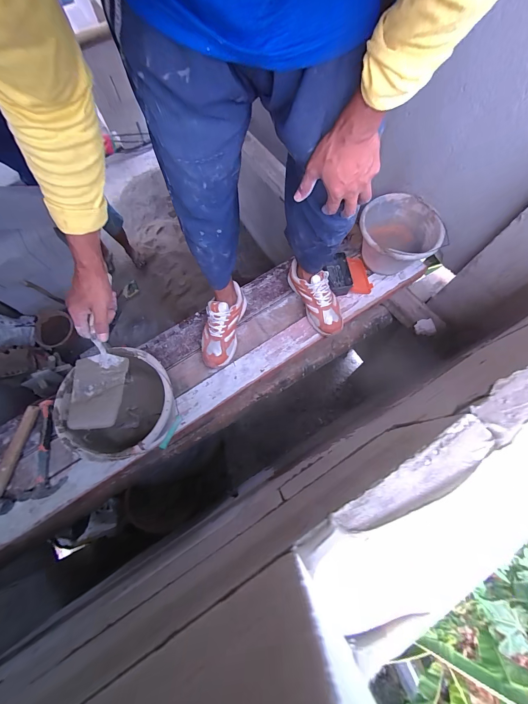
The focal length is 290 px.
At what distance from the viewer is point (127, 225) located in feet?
7.97

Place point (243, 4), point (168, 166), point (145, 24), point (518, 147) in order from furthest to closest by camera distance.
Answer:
1. point (518, 147)
2. point (168, 166)
3. point (145, 24)
4. point (243, 4)

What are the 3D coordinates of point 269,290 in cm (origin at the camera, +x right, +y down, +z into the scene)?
(1.9, -21.9, 102.0)

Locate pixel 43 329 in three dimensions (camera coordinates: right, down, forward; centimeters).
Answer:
(-153.5, -15.5, 199.1)

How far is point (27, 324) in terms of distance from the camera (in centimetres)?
193.8

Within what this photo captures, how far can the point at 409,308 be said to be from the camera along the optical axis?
102.0cm

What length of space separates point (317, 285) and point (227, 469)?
4.260 feet

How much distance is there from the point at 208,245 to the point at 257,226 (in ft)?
5.52

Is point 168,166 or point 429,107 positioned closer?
point 168,166

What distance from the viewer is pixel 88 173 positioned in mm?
406

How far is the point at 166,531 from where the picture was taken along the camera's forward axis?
5.492 feet

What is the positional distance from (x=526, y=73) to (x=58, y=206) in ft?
3.06

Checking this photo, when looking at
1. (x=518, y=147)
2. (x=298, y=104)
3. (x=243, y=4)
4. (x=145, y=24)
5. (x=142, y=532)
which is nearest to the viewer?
(x=243, y=4)

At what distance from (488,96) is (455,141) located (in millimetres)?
101

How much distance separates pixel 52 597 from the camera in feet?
4.35

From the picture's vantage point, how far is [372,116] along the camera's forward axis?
380mm

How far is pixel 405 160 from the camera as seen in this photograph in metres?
0.88

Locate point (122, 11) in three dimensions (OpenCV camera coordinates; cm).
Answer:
(-17.1, -41.2, 34.6)

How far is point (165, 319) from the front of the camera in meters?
2.24

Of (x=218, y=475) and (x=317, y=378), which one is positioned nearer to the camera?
(x=218, y=475)

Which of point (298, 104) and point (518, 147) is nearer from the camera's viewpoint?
point (298, 104)

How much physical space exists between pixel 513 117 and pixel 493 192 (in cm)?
14.7

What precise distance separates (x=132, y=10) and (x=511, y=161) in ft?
2.62
